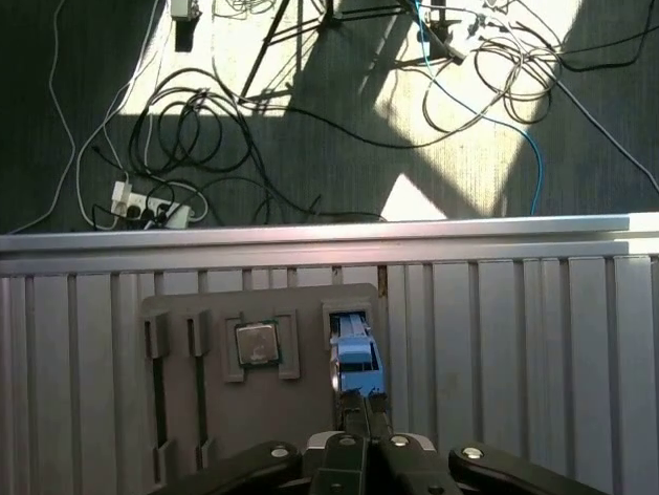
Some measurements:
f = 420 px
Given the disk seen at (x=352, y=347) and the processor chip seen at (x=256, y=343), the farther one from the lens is the processor chip.
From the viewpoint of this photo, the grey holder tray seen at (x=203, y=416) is 35.6 centimeters away.
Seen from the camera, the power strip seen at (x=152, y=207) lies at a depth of 119.3 centimeters.
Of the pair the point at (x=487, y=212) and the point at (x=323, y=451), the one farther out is the point at (x=487, y=212).
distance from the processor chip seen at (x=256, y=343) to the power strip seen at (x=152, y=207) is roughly 98.1 centimeters
